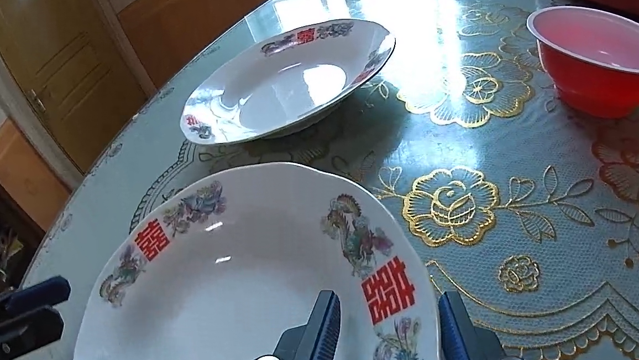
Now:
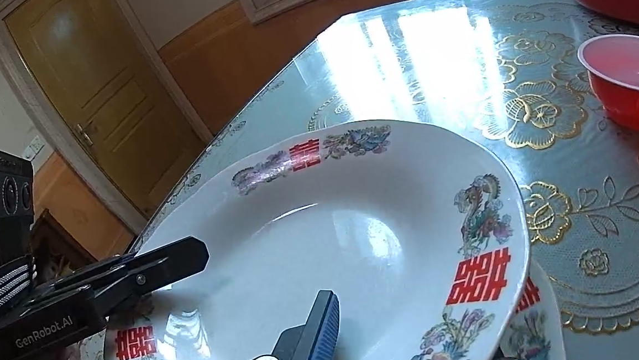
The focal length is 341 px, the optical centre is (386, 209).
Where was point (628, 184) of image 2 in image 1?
[576, 177]
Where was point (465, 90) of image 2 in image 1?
[397, 58]
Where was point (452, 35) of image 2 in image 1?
[399, 3]
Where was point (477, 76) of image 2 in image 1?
[414, 45]
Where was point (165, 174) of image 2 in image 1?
hidden
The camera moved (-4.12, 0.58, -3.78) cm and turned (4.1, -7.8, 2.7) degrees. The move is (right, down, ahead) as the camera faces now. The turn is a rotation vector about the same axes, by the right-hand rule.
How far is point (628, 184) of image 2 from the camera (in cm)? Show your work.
Same point in image 1: (576, 177)
Lens distortion: too large to triangulate
Estimated depth ≈ 20.6 cm
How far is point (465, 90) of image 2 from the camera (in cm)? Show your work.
Same point in image 1: (397, 58)
Lens distortion: too large to triangulate
Estimated depth ≈ 35.7 cm
